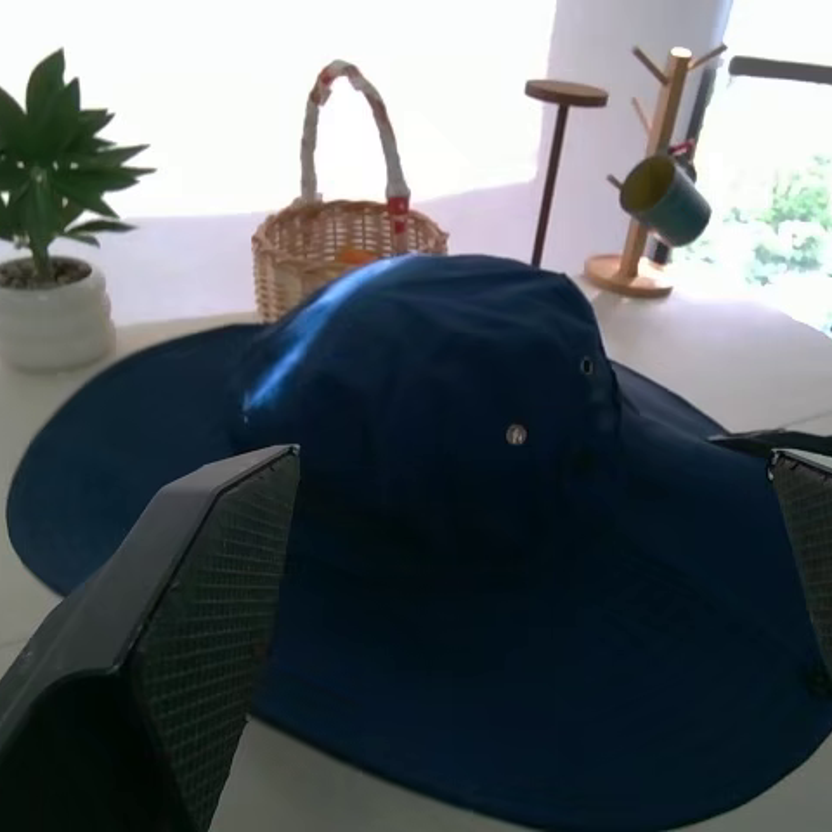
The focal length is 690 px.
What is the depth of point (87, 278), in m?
0.585
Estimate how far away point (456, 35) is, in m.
0.812
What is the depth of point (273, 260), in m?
0.618
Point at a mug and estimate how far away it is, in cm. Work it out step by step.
Pixel: (659, 195)
Edge pixels: (631, 170), (703, 230)
Span in pixels = √((703 − 631)² + (230 − 170)²) = 94 px
Physical span ≈ 11.3 cm
Depth = focal length × physical span ÷ span in pixels = 690 × 11.3 ÷ 94 = 82.9 cm
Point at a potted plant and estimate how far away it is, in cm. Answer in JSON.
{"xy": [28, 172], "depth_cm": 48.5}
